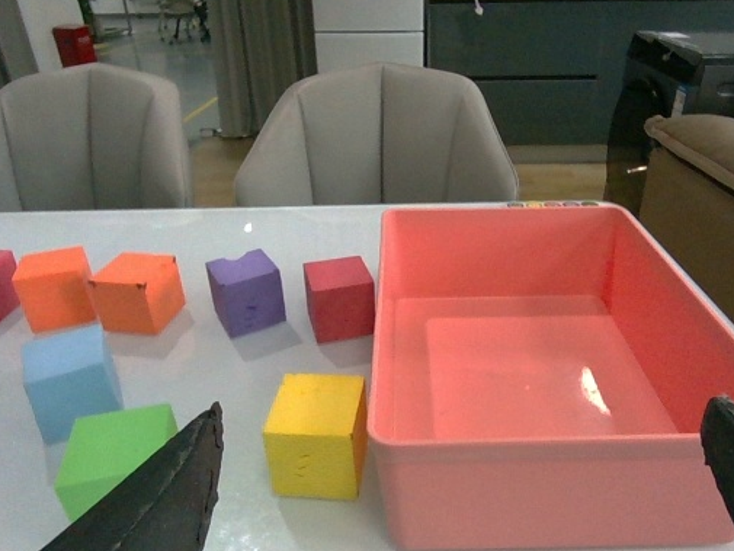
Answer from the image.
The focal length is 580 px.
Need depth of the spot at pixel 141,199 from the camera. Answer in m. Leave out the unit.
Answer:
1.091
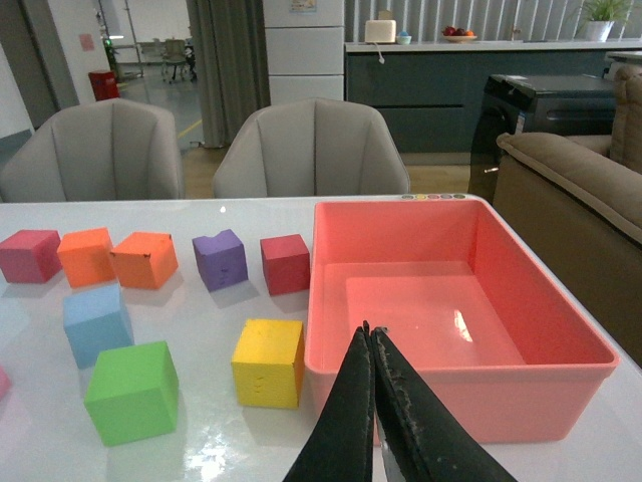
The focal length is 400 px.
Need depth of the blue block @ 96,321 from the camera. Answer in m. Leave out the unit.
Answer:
0.429
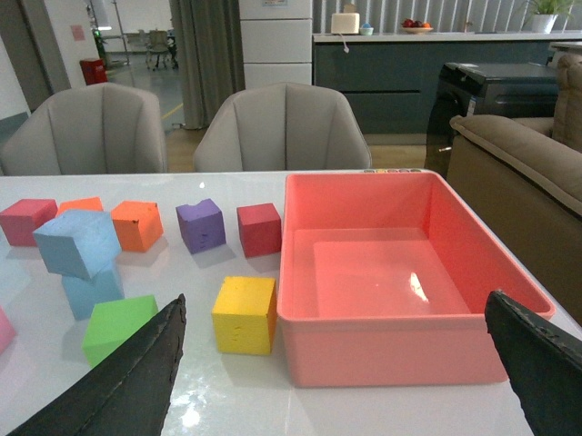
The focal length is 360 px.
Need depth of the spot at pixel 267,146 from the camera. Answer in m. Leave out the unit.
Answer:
1.086
